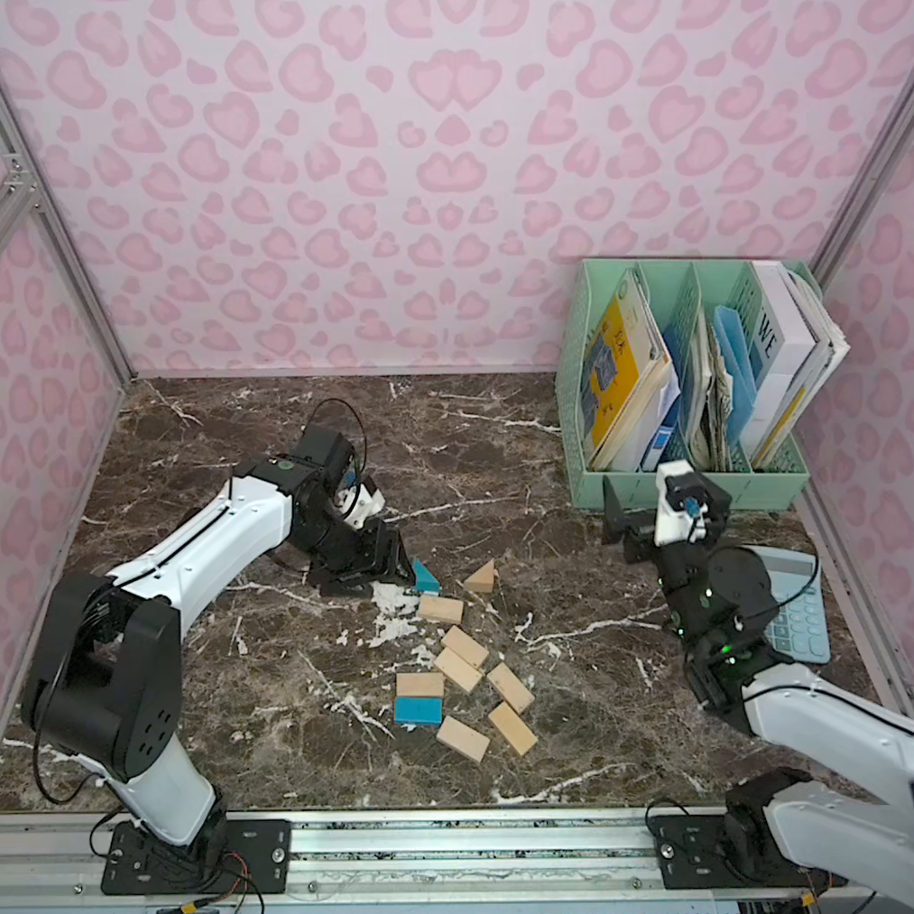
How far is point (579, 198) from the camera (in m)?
1.022
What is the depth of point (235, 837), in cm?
76.1
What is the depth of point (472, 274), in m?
1.122
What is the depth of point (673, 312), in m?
1.070
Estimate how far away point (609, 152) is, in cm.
96.7
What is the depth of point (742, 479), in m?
0.994
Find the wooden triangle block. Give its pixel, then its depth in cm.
(481, 582), 95.5 cm
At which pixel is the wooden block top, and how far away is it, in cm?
(431, 608), 93.4 cm
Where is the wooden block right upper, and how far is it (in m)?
(505, 680), 0.869 m
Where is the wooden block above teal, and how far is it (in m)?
(409, 685), 0.865 m
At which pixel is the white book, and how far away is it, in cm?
(814, 347), 89.8 cm
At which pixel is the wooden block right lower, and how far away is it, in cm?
(503, 716), 83.9 cm
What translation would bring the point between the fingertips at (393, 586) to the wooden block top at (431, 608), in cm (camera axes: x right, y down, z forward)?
5.0, 5.1, 8.6
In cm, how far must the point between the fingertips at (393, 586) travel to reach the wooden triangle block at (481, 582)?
16.2
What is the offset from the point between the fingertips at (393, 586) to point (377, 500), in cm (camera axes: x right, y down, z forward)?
-2.1, -10.7, 1.0
